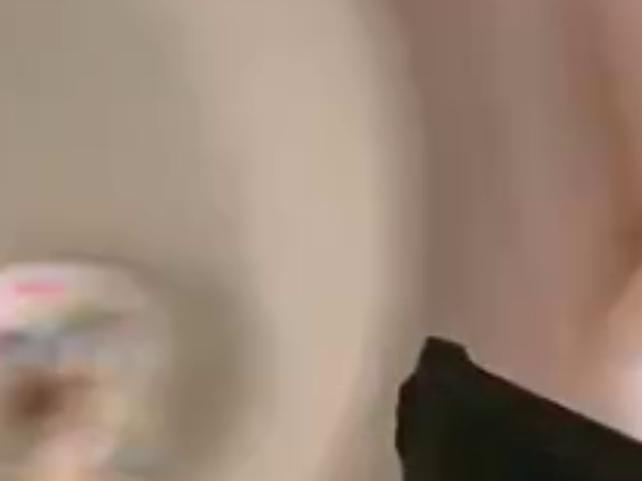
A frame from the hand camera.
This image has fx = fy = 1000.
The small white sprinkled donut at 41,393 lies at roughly 170 mm from the camera.
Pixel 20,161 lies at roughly 176 mm from the camera.
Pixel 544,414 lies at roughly 92 mm from the camera.
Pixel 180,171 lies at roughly 180 mm from the camera.
